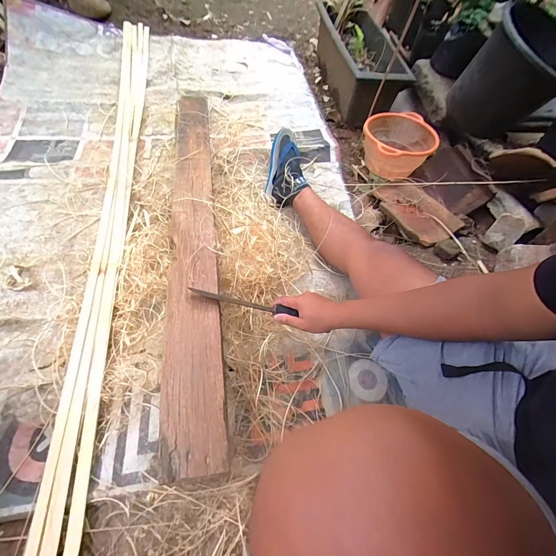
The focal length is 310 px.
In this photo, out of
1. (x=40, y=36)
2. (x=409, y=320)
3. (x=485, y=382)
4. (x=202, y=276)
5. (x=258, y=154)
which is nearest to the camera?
(x=485, y=382)

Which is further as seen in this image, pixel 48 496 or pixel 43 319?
pixel 43 319

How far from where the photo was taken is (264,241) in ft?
2.51

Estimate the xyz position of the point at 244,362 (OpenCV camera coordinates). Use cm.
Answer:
(-7.0, 17.5, 64.2)

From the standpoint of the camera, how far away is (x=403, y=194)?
3.361ft

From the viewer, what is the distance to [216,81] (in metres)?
1.31

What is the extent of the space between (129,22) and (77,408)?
5.034 feet

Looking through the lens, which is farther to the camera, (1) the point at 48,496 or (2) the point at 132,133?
(2) the point at 132,133

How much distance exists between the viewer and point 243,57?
136.3 centimetres

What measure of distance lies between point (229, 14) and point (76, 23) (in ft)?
2.25

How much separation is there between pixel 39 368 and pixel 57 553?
0.34 meters

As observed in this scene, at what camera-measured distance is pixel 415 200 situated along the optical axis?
1002 mm

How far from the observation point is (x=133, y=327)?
67.9cm

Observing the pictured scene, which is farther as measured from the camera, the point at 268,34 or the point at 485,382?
the point at 268,34

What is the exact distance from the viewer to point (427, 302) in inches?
19.59

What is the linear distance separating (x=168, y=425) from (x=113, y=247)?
0.52 metres

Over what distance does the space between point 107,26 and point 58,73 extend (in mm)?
308

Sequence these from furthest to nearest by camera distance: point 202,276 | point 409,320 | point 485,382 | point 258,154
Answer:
point 258,154, point 202,276, point 409,320, point 485,382

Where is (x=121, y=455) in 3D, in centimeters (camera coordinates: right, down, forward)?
(-28.4, 32.0, 55.8)

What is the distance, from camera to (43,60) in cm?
121.6

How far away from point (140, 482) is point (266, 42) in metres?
1.73

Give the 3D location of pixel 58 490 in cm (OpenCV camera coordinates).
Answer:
(-37.3, 36.0, 52.3)

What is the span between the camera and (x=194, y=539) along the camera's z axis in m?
0.50
